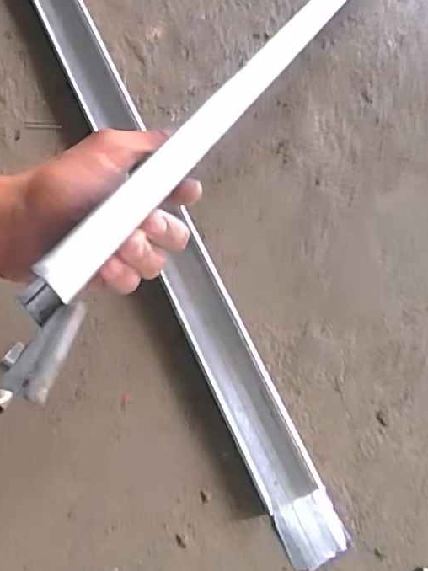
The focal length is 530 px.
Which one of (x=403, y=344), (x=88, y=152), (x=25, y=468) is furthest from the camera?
(x=403, y=344)

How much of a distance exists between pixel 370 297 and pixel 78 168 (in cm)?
34.0

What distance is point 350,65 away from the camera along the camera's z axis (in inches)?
21.27

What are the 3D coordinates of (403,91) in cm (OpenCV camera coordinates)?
(19.6, -20.3, 54.7)

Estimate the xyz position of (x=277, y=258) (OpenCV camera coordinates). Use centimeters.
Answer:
(5.9, -2.8, 51.5)

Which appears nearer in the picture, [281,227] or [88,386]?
[88,386]

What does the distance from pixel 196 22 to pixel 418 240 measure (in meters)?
0.317

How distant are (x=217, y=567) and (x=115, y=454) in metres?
0.115

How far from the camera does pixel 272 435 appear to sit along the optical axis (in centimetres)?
47.5

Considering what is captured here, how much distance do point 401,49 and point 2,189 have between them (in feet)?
1.557

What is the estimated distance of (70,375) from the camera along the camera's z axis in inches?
18.50

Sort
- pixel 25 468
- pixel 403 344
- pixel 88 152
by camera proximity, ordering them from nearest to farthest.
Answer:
pixel 88 152 → pixel 25 468 → pixel 403 344

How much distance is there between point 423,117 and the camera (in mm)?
548

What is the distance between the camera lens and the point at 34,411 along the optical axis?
0.464 m

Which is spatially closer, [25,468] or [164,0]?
[25,468]

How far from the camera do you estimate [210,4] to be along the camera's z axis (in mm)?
544

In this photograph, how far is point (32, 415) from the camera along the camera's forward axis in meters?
0.463

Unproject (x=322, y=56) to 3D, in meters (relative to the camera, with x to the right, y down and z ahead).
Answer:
(0.112, -0.237, 0.533)

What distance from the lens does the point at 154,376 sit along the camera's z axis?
479mm

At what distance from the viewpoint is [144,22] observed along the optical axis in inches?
21.14

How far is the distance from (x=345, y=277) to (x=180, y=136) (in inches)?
11.42

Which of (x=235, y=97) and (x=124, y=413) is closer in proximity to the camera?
(x=235, y=97)

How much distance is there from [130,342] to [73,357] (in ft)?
0.166
